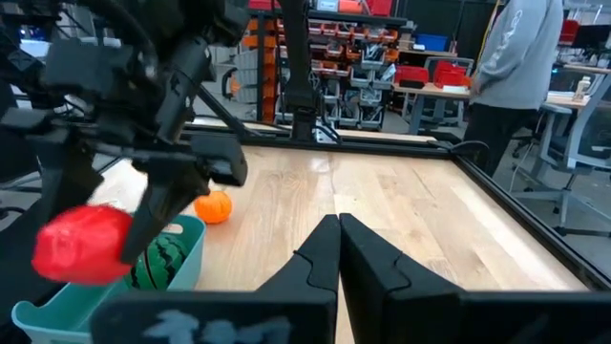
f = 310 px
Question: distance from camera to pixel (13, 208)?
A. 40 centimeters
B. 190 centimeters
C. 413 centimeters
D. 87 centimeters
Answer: A

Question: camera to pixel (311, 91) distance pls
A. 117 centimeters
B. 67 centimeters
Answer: B

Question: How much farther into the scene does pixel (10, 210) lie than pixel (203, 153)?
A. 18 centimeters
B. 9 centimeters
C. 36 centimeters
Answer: A

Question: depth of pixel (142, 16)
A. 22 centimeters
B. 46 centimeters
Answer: A

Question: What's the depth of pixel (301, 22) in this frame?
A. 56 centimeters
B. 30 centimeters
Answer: A

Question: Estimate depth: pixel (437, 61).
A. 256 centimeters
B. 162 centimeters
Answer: A

